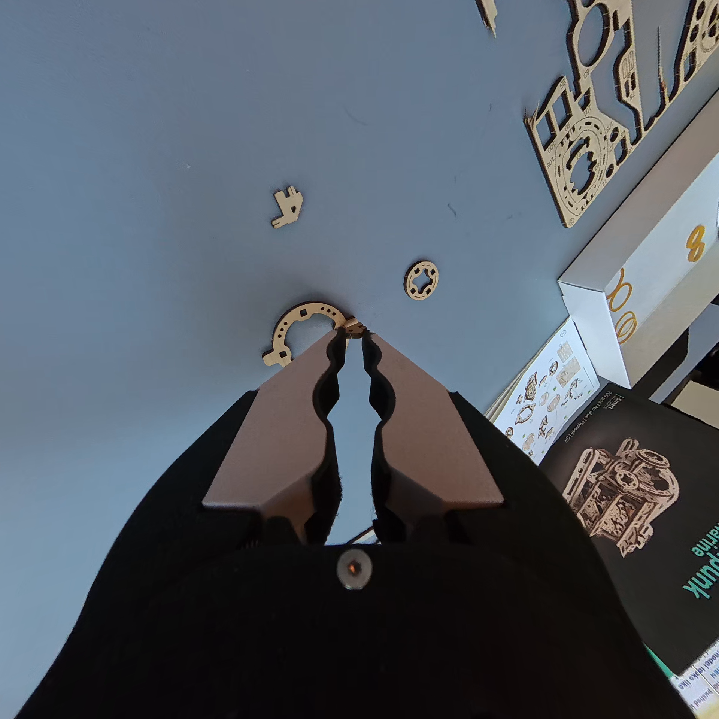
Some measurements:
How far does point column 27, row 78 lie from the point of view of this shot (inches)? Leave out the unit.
3.3

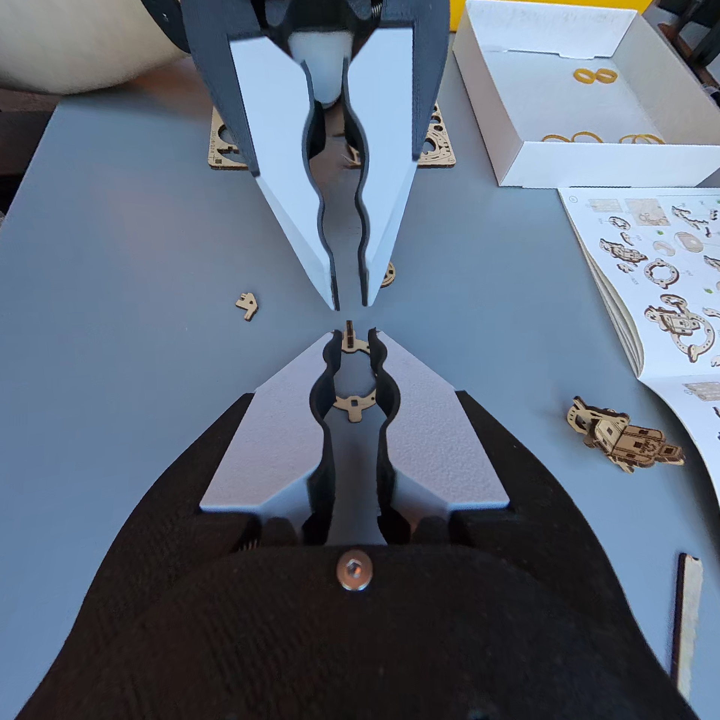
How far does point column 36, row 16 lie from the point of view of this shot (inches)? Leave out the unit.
7.2

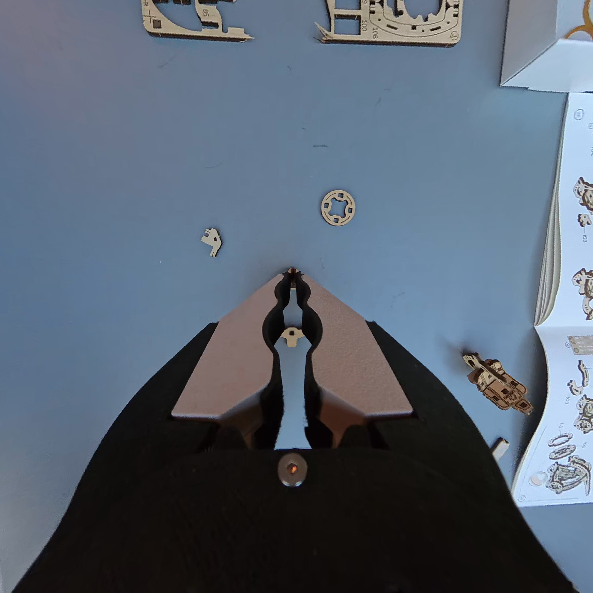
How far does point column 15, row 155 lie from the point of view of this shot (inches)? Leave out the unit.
5.6

